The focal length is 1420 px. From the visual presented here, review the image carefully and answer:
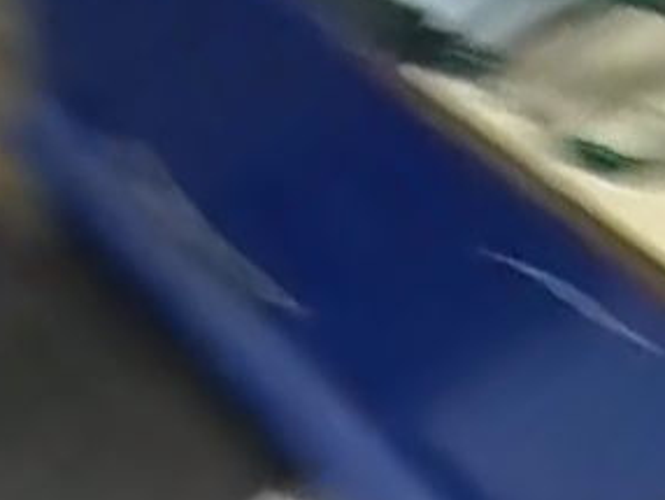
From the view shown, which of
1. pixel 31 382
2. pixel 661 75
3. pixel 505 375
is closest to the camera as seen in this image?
pixel 661 75

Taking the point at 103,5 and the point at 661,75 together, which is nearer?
the point at 661,75

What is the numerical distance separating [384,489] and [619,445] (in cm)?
11.8

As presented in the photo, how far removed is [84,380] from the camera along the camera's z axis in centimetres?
73.9

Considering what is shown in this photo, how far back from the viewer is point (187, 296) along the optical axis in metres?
0.716

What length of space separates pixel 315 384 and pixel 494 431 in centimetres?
9.7

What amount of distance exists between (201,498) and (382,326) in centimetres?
12.8

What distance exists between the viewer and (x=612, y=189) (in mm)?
474

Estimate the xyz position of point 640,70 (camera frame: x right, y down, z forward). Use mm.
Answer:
(111, -65, 529)

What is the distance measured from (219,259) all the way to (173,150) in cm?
6.2

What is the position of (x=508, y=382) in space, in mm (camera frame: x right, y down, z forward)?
(80, 61, 668)

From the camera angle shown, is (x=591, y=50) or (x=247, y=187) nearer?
(x=591, y=50)

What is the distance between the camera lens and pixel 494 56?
0.524 meters

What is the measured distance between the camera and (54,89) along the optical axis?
72.2cm

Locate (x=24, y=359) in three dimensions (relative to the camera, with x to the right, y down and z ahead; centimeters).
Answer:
(-16.6, 5.9, 75.5)

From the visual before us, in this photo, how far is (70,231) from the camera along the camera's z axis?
29.60 inches

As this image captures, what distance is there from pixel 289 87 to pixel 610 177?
10.41 inches

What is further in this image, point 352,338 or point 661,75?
point 352,338

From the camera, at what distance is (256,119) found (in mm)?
715

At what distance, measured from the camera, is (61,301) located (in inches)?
30.68

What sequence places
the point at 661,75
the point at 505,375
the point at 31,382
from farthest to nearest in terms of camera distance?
the point at 31,382 > the point at 505,375 > the point at 661,75

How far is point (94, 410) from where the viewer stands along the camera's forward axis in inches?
28.80

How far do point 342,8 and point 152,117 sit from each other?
0.110 meters
